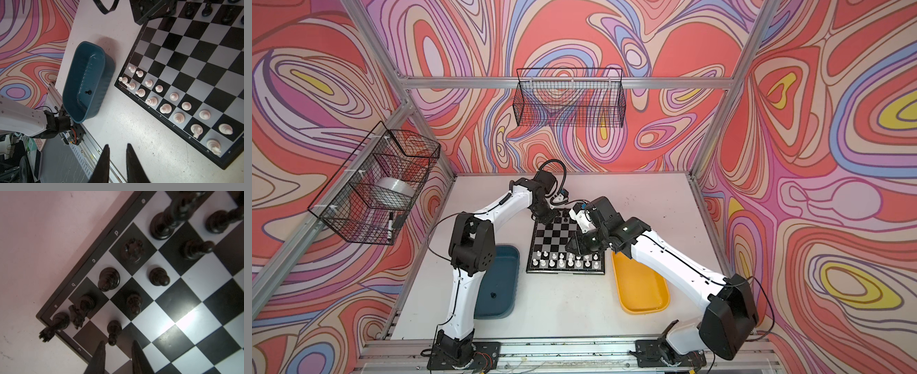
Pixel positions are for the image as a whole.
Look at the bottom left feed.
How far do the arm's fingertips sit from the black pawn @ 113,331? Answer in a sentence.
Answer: From the fingertips, the distance to the black pawn @ 113,331 comes to 1.5 centimetres.
